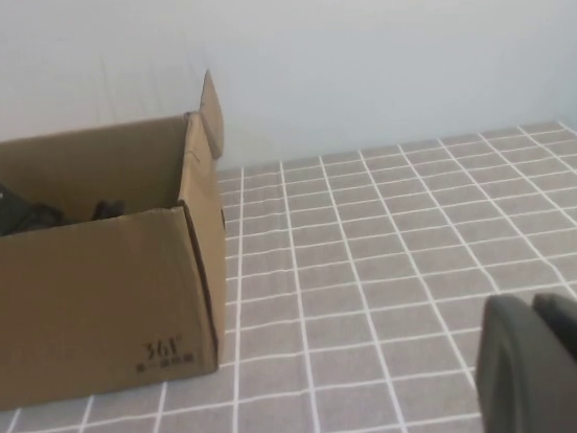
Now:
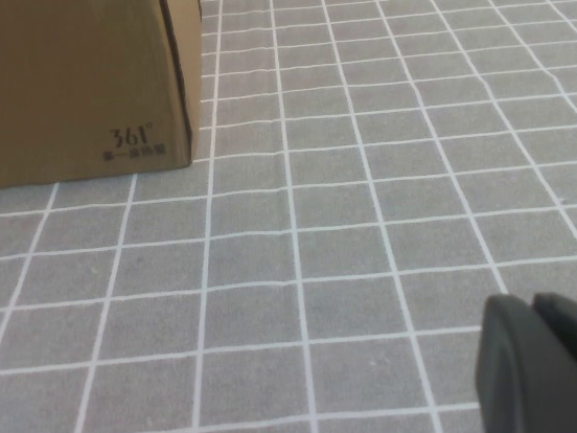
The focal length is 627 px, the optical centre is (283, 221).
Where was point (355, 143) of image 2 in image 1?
[372, 340]
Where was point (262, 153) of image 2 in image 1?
[284, 354]
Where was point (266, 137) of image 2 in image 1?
[287, 338]
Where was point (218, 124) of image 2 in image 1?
[242, 327]
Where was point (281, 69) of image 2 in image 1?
[299, 269]
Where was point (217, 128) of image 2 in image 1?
[242, 330]
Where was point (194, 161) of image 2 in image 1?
[221, 366]
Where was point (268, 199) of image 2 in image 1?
[291, 402]
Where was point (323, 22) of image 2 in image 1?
[335, 221]
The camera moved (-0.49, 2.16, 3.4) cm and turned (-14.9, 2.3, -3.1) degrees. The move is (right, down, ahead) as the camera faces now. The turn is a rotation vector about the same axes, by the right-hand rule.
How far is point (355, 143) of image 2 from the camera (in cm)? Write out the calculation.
In image 1: (372, 340)
Lens distortion: small
Without the rotation = (372, 340) rotated by (14.9, -2.3, 3.1) degrees = (343, 179)
Disparity in y = 179 − 143 = 36 px
Pixels from centre = 179 − 221 = -42 px
Depth = (focal length × move down − pixels from centre × move ahead) / disparity = (627 × 2.16 − (-42) × 3.4) / 36 = (1354.32 − (-142.8)) / 36 = 1497.12 / 36 = 41.6 cm
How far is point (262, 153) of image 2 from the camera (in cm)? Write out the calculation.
In image 1: (284, 354)
Lens distortion: small
Without the rotation = (284, 354) rotated by (14.9, -2.3, 3.1) degrees = (256, 188)
Disparity in y = 188 − 153 = 35 px
Pixels from centre = 188 − 221 = -33 px
Depth = (focal length × move down − pixels from centre × move ahead) / disparity = (627 × 2.16 − (-33) × 3.4) / 35 = (1354.32 − (-112.2)) / 35 = 1466.52 / 35 = 41.9 cm
